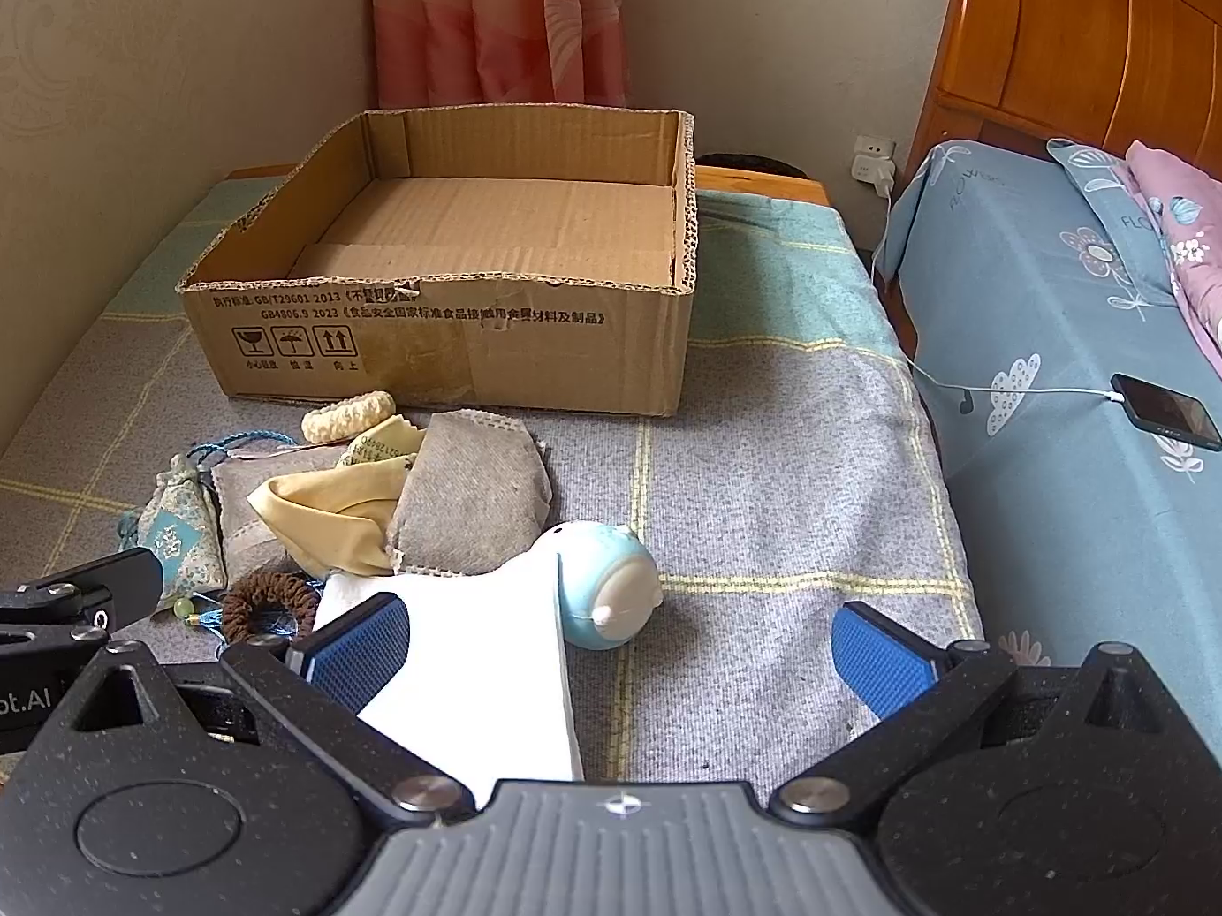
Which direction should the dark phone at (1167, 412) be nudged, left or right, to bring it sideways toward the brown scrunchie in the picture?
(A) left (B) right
(A)
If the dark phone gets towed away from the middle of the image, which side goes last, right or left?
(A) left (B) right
(A)
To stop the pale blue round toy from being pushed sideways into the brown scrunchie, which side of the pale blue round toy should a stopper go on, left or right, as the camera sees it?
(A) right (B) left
(B)
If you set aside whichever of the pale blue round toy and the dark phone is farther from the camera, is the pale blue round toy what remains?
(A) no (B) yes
(B)
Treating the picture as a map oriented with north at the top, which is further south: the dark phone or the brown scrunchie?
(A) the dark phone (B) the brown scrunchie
(B)
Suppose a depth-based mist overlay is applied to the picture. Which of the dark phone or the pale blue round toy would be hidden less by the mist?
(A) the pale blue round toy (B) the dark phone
(A)
